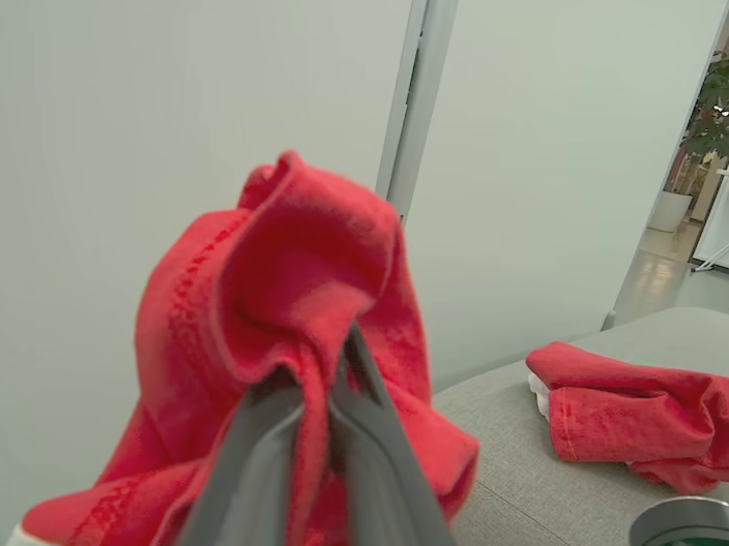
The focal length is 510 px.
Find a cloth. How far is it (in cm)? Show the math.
Location: (675, 422)
Opposite edges: (652, 480), (675, 369)
Apparent size = sqrt((675 - 652)**2 + (480 - 369)**2) = 113 px
True size ~ 9.9 cm
Depth = focal length * true size / apparent size = 510 * 9.9 / 113 = 44.7 cm
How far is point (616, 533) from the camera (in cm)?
41.0
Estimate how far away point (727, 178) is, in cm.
315.8
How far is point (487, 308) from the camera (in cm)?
102.5
